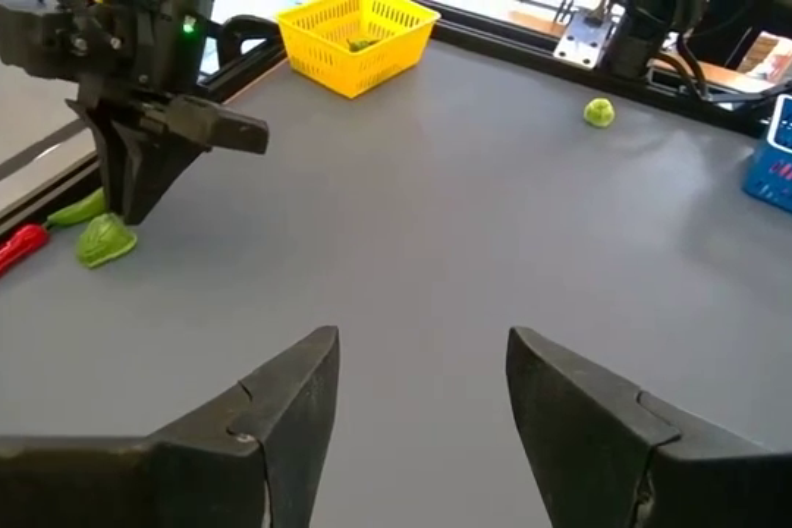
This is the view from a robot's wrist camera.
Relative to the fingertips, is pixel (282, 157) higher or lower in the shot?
higher
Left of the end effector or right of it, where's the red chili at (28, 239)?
left
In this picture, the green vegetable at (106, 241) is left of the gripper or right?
left
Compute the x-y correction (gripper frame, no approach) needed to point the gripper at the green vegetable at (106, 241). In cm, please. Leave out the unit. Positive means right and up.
[-19.7, -3.7]
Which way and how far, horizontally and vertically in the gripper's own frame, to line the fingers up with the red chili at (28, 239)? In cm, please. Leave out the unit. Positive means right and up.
[-24.8, -3.5]
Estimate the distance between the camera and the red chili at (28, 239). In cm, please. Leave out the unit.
32.0
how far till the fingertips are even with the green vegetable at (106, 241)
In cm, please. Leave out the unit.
21.4
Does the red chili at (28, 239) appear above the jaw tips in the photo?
yes
